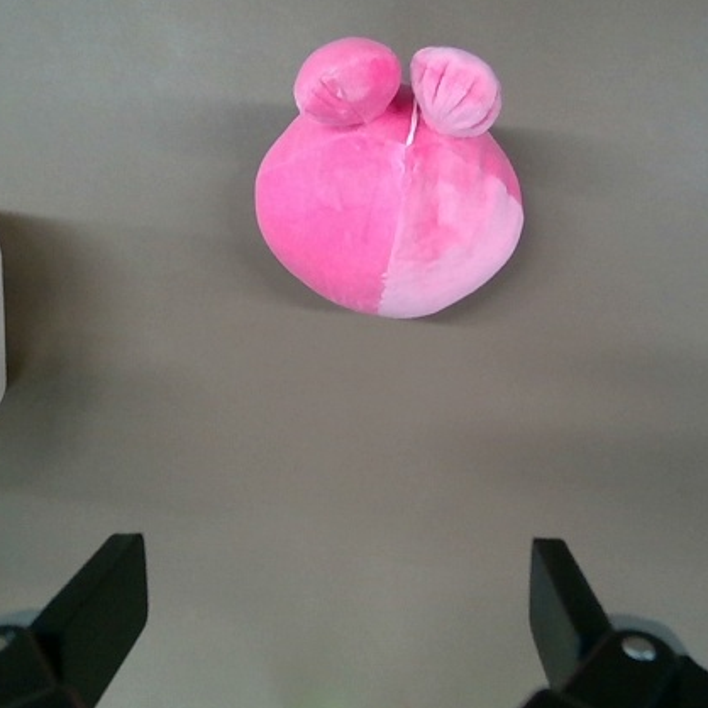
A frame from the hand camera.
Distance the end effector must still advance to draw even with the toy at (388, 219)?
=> 24.2 cm
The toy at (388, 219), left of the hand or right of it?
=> Right
